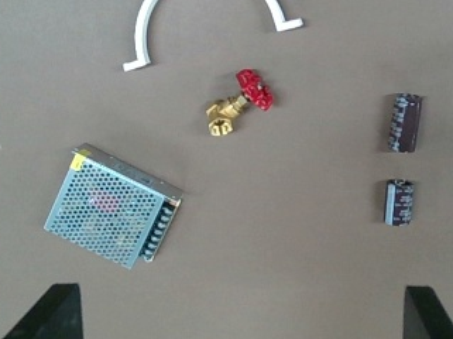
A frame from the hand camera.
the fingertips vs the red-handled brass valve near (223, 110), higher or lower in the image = Lower.
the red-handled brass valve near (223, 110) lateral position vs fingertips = Left by 1.9 inches.
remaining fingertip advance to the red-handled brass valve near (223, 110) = 17.1 inches.
